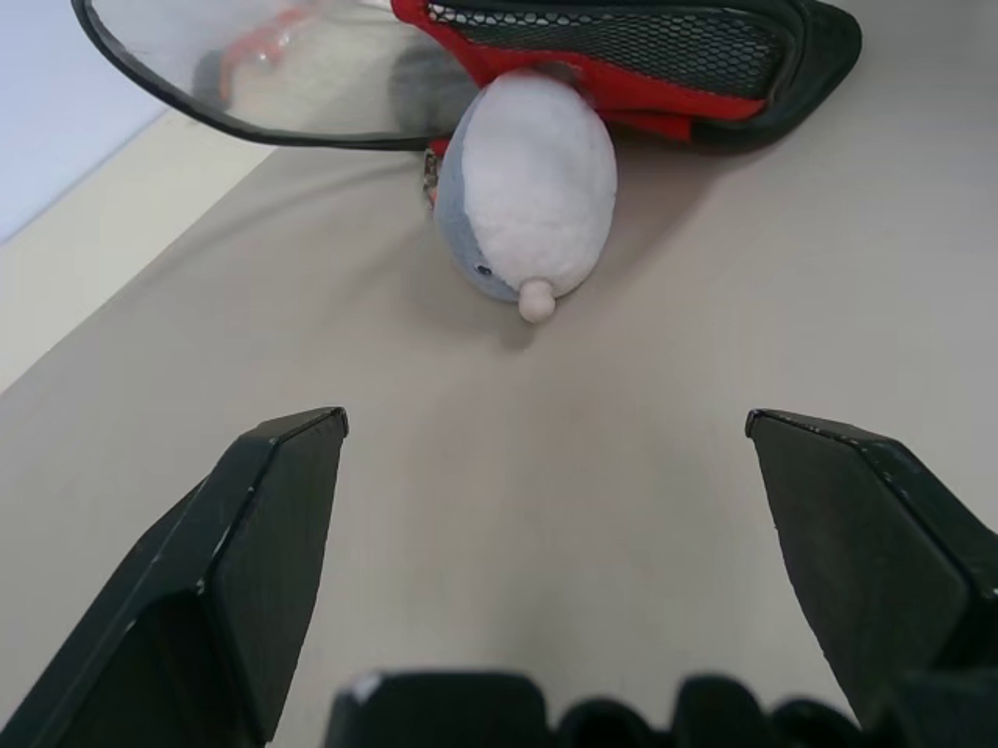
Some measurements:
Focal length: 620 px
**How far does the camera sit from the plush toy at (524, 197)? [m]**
~0.207m

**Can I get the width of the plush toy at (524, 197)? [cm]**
~6.7cm

